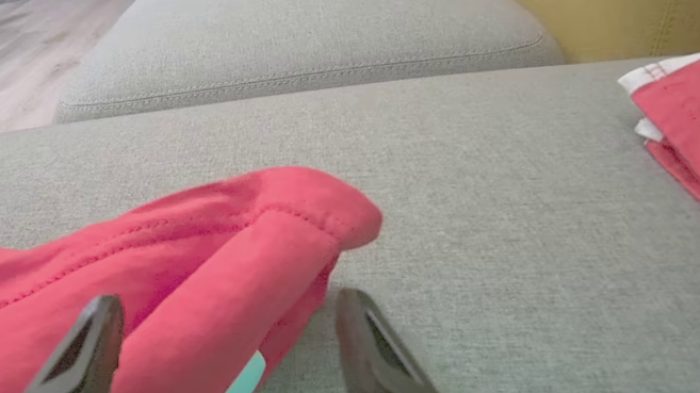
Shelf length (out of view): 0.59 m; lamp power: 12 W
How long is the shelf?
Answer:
0.59 m
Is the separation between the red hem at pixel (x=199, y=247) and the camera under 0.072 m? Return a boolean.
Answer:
False
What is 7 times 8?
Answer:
56
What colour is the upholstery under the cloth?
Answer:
The upholstery is grey.
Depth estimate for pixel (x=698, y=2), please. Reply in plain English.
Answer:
Pixel (x=698, y=2) is at a depth of 0.529 m.
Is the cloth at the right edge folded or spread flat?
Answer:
It is folded.
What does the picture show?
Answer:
A gripper's two fingers are near a piece of red stitched fabric on a grey upholstered surface, with another red and white cloth at the right edge.
